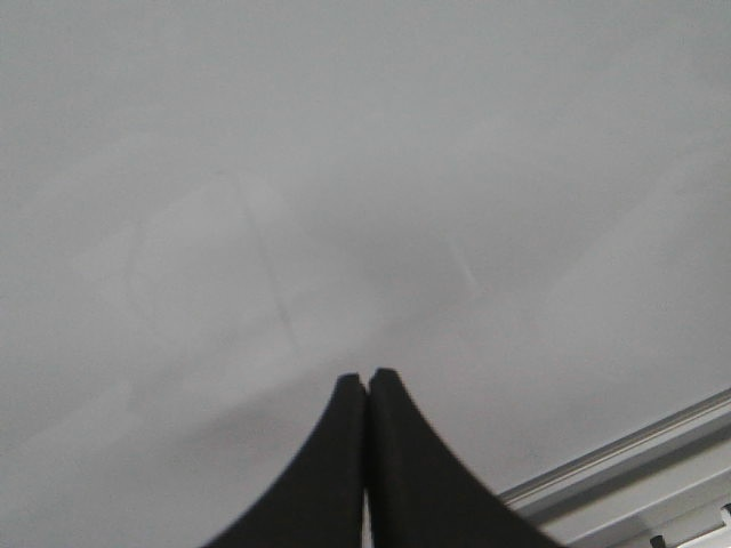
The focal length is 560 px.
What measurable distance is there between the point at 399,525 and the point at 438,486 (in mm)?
10

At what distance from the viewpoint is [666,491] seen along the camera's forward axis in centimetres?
25.0

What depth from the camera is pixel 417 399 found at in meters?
0.208

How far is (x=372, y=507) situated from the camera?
9.2 cm

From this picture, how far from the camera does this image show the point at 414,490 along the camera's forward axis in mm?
73

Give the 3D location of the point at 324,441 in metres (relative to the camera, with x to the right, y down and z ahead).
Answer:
(-0.007, 0.027, 0.086)

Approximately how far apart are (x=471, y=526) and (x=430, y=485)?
0.033 feet

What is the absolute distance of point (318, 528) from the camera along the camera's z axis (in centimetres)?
6.5

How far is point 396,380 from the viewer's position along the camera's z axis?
0.109 meters

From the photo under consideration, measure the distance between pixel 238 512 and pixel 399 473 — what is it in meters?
0.145

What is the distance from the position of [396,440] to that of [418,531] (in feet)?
0.075

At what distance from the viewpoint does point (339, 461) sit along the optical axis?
80 mm

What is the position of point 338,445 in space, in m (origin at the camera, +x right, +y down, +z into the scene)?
(-0.005, 0.028, 0.084)

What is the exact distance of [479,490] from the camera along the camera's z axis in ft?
0.239

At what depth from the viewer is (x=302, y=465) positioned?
80 millimetres

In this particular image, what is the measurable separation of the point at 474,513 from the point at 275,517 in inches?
0.93

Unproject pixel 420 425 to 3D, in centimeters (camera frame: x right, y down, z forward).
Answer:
(0.8, 2.6, 9.1)
